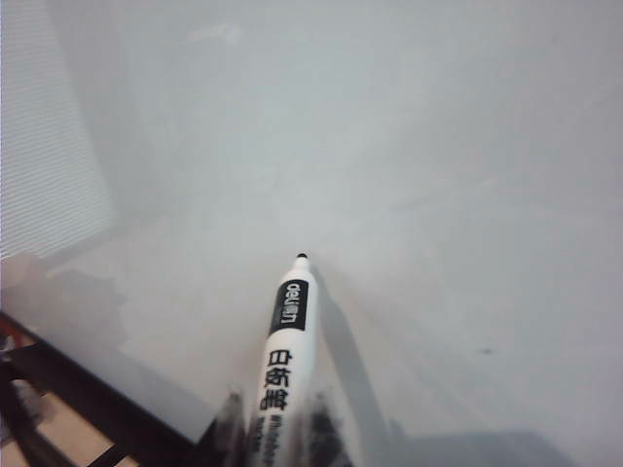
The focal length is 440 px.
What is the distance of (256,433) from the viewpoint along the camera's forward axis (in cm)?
8.2

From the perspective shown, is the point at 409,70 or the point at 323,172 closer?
the point at 409,70

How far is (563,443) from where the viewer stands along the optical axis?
0.155m

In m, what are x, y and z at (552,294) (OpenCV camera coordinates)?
(0.073, 0.019, 0.138)

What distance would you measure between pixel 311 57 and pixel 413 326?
4.30 inches

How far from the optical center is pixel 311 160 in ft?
0.576

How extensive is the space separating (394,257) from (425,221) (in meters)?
0.022

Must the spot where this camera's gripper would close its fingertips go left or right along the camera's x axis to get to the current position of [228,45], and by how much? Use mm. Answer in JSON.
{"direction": "left", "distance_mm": 27}

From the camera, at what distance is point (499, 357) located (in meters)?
0.158

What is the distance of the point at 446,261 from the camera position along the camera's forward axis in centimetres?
15.6

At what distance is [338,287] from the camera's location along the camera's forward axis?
0.641ft

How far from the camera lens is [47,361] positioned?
51.9cm

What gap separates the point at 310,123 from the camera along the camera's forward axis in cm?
16.9

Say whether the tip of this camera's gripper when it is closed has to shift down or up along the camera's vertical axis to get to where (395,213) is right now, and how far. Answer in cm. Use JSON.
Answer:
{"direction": "up", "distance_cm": 4.4}

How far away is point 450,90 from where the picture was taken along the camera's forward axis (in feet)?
0.434

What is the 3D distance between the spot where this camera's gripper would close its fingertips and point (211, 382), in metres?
0.232

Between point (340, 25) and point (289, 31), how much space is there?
0.072ft

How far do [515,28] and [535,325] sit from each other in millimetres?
91

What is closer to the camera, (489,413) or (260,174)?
(489,413)

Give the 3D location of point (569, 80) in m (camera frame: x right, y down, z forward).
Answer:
(0.064, -0.039, 0.113)

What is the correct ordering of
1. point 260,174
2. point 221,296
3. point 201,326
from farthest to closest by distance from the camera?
point 201,326 > point 221,296 > point 260,174

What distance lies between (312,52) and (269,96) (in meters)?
0.029

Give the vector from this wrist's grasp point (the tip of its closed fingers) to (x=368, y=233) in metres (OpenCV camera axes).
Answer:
(0.029, -0.036, 0.077)

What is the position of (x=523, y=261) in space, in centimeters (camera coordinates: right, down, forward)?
(6.5, 0.9, 13.9)

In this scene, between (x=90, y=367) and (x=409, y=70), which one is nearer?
(x=409, y=70)

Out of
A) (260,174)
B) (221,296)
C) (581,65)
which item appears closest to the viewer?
(581,65)

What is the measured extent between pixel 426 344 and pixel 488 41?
0.112 metres
